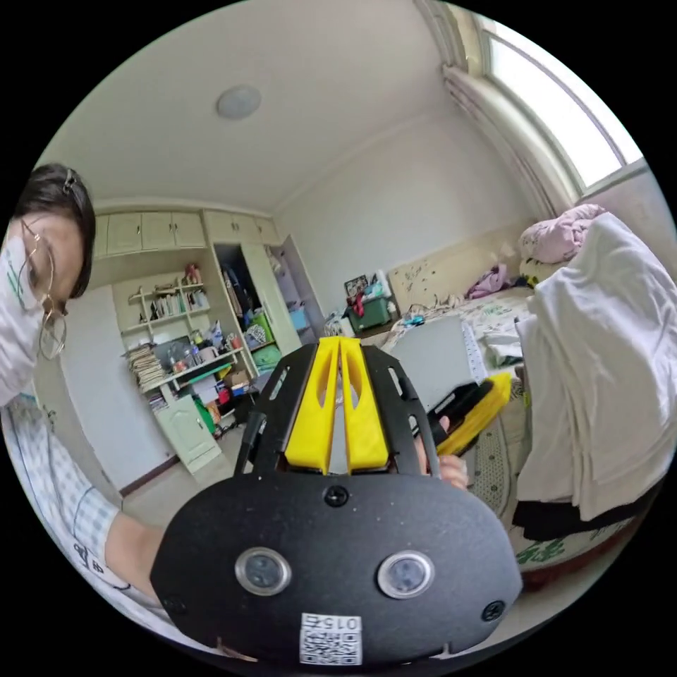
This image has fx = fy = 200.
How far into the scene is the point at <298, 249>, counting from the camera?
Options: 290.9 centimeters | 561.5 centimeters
290.9 centimeters
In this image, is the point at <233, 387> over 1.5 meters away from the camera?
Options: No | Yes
Yes
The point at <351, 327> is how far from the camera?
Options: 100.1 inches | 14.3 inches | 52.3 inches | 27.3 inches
100.1 inches
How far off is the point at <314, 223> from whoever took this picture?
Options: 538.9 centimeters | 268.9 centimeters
268.9 centimeters
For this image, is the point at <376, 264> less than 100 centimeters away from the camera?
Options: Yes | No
No
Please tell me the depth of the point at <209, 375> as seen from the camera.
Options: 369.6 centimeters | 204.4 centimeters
204.4 centimeters
